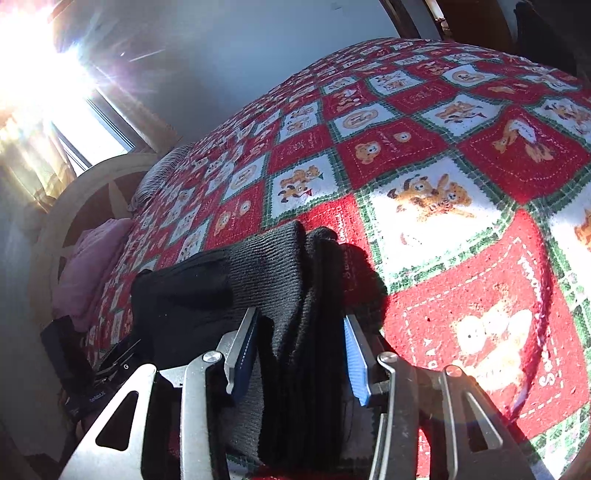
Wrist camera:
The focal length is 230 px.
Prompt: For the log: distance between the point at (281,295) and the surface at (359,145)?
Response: About 18.1 cm.

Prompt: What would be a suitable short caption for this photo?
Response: Gripper reaching for folded dark fabric on a bed

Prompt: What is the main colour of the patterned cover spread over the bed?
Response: The cover is mainly red.

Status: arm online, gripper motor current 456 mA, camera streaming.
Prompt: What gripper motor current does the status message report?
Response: 456 mA

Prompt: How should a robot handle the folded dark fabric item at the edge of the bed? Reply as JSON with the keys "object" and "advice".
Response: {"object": "folded dark fabric item", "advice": "Grip it gently through several layers and lift slowly so it stays folded, without catching the bedcover underneath."}

